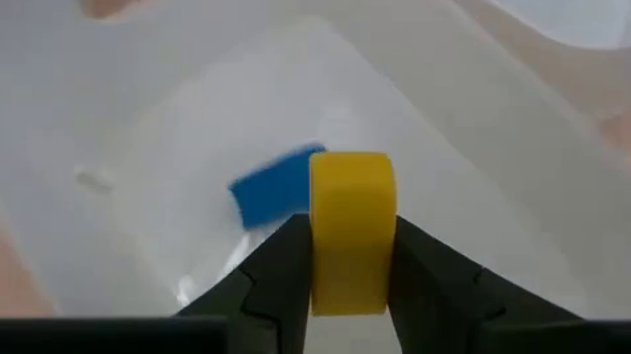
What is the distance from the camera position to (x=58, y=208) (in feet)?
0.515

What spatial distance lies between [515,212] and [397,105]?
68 mm

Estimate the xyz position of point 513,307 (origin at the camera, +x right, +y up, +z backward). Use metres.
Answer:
(0.029, -0.019, -0.063)

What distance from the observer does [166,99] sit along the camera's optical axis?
17.5cm

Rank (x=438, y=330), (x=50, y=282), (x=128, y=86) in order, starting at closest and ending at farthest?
(x=438, y=330)
(x=50, y=282)
(x=128, y=86)

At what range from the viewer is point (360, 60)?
0.193 m

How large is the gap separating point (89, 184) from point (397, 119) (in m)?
0.127

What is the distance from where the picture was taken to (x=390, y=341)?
15.9 centimetres

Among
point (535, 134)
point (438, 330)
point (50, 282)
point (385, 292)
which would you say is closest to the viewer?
point (438, 330)

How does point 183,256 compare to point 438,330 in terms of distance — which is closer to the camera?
point 438,330

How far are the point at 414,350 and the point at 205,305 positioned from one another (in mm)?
44

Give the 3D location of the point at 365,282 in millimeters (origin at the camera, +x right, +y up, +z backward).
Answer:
(11, -23, -96)

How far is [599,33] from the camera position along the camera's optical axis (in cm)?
21.6

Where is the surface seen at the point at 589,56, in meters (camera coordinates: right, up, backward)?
(0.090, 0.040, -0.139)

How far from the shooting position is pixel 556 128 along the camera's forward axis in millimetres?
197

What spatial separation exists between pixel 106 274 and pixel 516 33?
6.53 inches

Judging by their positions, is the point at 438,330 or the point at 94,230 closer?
the point at 438,330

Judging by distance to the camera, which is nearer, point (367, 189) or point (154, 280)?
point (367, 189)

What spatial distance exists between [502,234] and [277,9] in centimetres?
13.9

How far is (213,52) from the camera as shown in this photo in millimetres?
185

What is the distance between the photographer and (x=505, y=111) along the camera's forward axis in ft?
0.635

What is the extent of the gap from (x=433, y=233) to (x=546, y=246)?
1.95 inches

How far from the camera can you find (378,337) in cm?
15.9
